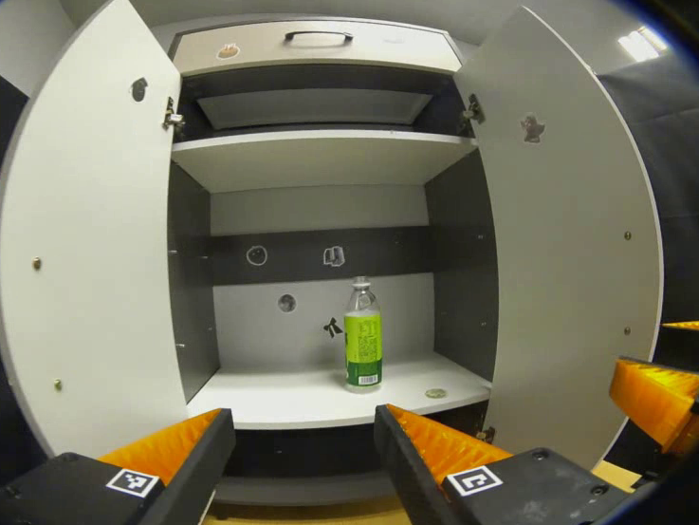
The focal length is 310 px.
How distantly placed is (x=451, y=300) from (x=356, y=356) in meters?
0.23

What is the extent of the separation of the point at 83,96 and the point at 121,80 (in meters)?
0.08

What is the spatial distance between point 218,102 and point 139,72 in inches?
10.77

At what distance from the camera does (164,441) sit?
94mm

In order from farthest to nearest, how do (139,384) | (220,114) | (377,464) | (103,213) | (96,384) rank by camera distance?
(220,114) → (377,464) → (139,384) → (103,213) → (96,384)

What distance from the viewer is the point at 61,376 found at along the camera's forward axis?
4.76 inches

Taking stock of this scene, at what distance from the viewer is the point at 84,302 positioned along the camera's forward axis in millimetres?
167

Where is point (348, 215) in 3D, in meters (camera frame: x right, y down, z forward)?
(0.000, -0.116, 0.648)

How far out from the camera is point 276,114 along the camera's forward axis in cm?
56.7

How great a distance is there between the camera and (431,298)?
65.9 centimetres

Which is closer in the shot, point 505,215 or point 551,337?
point 551,337

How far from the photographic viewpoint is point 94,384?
15.7 centimetres

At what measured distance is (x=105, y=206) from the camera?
0.20m

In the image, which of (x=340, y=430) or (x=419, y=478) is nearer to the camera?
(x=419, y=478)

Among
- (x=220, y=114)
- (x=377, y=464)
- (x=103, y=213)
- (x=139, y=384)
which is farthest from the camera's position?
(x=220, y=114)

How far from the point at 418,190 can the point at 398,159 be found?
17.5 centimetres

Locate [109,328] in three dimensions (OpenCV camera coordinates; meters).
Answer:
(-0.206, 0.066, 0.197)

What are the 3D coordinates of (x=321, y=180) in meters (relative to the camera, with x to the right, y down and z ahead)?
(-0.054, -0.194, 0.612)

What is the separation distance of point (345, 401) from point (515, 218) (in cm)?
38.2

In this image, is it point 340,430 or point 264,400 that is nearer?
point 264,400

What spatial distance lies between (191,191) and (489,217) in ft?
1.67

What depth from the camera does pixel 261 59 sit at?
363 mm

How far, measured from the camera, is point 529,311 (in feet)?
1.08
